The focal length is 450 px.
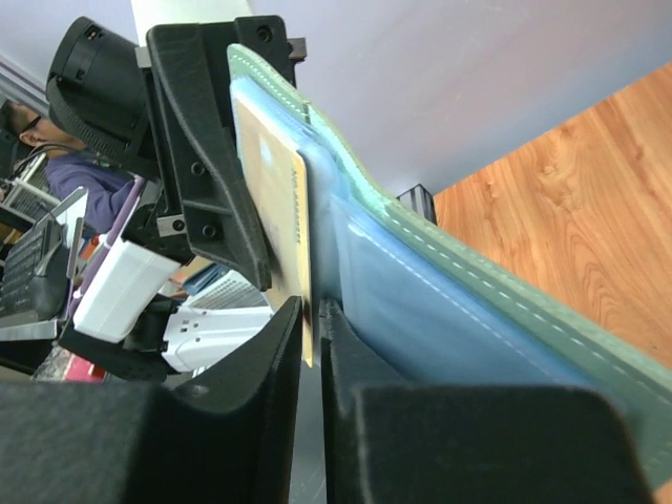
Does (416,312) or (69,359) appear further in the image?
(69,359)

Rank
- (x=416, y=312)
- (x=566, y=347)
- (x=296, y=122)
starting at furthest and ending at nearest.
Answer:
(x=296, y=122) → (x=416, y=312) → (x=566, y=347)

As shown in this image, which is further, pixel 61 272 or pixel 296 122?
pixel 61 272

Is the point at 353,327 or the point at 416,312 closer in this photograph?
the point at 416,312

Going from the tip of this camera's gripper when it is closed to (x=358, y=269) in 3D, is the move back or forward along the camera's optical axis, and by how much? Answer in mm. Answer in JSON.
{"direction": "back", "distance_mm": 40}

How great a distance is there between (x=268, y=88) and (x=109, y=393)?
115 mm

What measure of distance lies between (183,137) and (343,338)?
0.454 ft

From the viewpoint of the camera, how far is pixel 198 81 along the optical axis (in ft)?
0.606

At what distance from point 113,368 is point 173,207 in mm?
333

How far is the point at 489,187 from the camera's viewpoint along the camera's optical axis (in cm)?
63.3

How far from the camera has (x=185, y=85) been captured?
0.599 feet

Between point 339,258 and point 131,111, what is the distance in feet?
0.681

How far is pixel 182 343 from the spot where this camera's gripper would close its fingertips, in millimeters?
385

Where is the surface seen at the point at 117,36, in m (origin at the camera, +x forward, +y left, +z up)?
(0.260, 0.128, 0.126)

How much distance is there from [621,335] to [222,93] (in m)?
0.416

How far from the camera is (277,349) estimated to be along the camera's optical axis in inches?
3.84

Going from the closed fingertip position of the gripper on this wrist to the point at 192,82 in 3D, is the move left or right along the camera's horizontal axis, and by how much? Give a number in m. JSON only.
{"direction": "left", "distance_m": 0.051}

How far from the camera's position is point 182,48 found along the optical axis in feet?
0.608

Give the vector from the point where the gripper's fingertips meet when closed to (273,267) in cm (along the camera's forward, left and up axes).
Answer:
(1.2, 1.5, 1.3)

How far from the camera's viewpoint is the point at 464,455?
0.031m

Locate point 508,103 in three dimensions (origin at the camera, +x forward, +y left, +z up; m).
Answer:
(0.620, -0.238, 0.204)

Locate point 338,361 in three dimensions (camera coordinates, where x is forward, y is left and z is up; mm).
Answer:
(90, -1, -22)

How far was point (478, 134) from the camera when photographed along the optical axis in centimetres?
66.3

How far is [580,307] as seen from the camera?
460 mm

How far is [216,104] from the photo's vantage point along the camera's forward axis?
18.6 centimetres

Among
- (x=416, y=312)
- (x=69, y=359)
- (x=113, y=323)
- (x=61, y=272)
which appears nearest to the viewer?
(x=416, y=312)

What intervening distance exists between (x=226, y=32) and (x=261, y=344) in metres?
0.153
